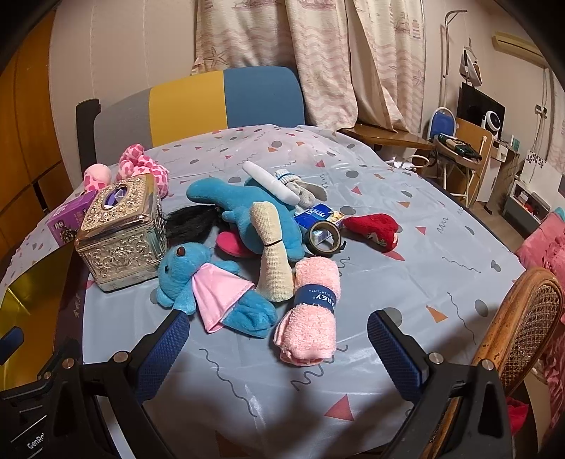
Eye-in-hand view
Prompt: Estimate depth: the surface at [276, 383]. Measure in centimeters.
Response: 16.8 cm

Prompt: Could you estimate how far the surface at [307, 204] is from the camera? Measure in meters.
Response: 0.366 m

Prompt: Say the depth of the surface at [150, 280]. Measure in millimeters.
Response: 266 mm

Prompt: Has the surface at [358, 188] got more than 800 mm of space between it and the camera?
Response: No

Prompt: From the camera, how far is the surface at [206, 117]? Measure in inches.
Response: 32.8 in

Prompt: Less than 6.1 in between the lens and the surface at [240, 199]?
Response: No

